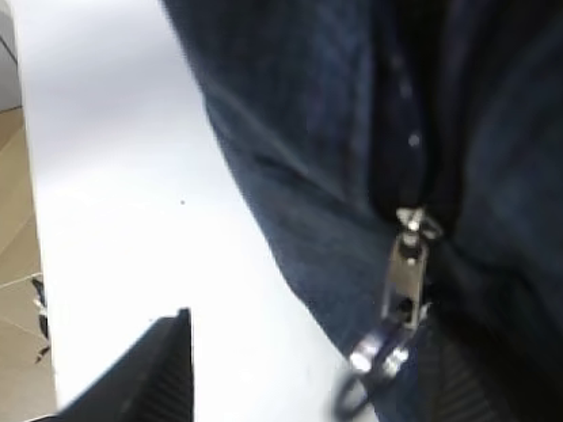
[INFO] the surface at x=475, y=418 compared to the surface at x=54, y=272, nearer: The surface at x=475, y=418.
[INFO] range to the surface at x=261, y=307: 19.9cm.
[INFO] viewer distance to the surface at x=4, y=124: 126.8cm.
[INFO] the surface at x=285, y=365 camera range: 18.8cm.
[INFO] spatial distance the surface at x=54, y=272 to the surface at x=223, y=209: 5.6cm.
